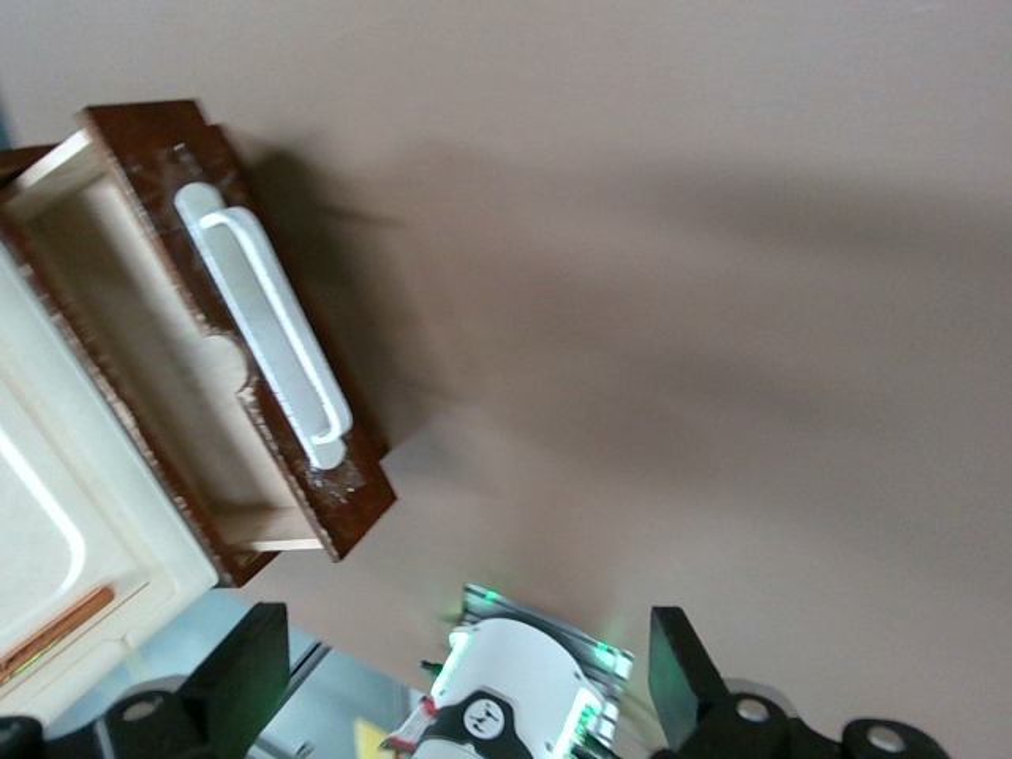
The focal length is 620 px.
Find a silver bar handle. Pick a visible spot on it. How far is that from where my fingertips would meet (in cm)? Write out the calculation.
Where the fingertips would meet: pixel (465, 584), depth ≈ 16.3 cm
Silver bar handle: pixel (266, 339), depth ≈ 41.8 cm
Ahead = object depth - fingertip depth = 41.8 - 16.3 = 25.5 cm
Right of the fingertips ≈ -15.5 cm
Down from the fingertips ≈ -8.6 cm
Distance = √(ahead² + right² + down²) = √(25.5² + (-15.5)² + (-8.6)²) = 31.1 cm
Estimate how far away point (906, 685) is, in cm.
52.5
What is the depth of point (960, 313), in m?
0.37
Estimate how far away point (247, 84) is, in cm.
51.1
